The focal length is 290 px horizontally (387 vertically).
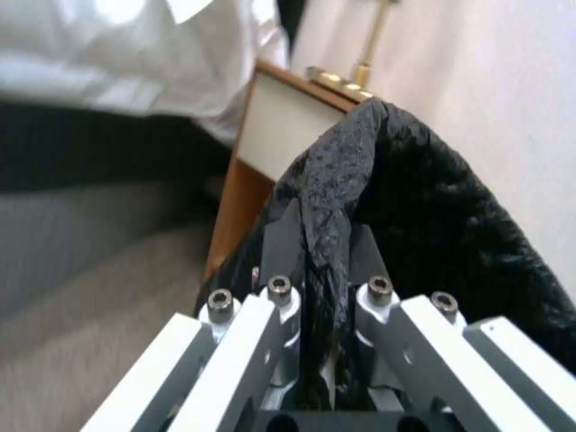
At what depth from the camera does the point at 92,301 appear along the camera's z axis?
558mm

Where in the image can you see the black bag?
(420, 209)

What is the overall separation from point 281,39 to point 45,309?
73.0 centimetres

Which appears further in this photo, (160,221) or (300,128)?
(160,221)

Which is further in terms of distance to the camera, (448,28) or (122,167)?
(448,28)

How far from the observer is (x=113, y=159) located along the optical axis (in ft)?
1.672

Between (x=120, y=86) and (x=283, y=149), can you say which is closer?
(x=120, y=86)

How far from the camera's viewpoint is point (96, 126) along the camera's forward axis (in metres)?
0.449

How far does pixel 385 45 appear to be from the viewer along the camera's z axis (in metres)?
0.797

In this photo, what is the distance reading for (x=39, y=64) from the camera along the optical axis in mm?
318

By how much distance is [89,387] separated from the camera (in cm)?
44.0

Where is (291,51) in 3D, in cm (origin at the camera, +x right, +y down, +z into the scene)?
(0.7, -39.4, 91.2)

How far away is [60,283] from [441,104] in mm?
895

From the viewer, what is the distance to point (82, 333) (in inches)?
19.79

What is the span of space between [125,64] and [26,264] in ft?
0.940

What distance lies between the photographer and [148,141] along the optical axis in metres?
0.550

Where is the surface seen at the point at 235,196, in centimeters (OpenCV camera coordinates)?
(-12.7, -4.0, 68.5)

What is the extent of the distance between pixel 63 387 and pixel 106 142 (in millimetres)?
286
